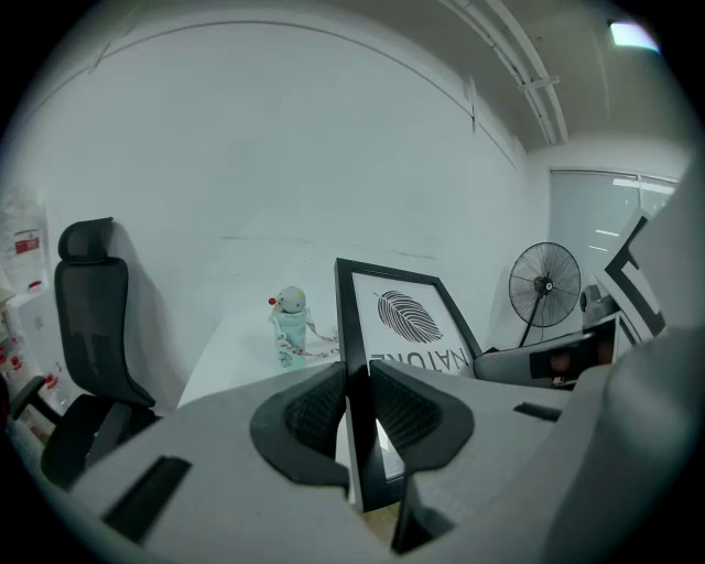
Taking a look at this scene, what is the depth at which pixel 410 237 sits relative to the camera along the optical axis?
2.562 ft

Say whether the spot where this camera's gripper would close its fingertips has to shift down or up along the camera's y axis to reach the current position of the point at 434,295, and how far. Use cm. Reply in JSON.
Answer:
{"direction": "up", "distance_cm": 3.5}

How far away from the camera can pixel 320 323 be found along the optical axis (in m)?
0.648

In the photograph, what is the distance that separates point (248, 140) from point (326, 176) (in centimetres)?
31.9

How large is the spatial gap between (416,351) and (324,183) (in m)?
0.634

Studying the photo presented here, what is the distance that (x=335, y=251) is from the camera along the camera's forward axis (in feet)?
2.181

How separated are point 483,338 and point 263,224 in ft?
6.810

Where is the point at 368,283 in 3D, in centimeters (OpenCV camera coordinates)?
(1.6, 0.4, 15.9)

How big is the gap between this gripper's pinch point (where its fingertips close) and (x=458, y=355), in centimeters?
10.5

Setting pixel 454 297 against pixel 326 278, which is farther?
pixel 454 297

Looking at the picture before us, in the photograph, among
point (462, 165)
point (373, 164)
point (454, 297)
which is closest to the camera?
point (373, 164)

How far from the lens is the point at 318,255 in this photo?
2.109 feet

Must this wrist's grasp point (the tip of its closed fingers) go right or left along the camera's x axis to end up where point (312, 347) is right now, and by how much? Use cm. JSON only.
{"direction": "left", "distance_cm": 13.4}

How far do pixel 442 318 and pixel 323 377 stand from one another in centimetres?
13.3

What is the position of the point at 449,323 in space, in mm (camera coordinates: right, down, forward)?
(103, 46, 158)

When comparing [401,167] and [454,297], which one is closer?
[401,167]

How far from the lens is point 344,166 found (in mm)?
583

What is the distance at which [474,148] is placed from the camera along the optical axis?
31.54 inches

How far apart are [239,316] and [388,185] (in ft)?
2.703

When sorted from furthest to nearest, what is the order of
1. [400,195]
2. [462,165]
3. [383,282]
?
[462,165] → [400,195] → [383,282]

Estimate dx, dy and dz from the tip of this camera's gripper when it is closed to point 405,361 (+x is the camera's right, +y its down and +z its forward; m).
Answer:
(0.037, 0.015, 0.018)

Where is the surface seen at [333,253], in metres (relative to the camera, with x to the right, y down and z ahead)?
(-0.075, -0.104, 0.664)

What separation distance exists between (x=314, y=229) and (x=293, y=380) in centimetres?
59.9

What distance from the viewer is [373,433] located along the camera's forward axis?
0.089 metres

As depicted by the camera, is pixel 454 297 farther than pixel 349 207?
Yes

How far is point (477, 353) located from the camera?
14.3cm

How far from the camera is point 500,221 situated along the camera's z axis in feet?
3.548
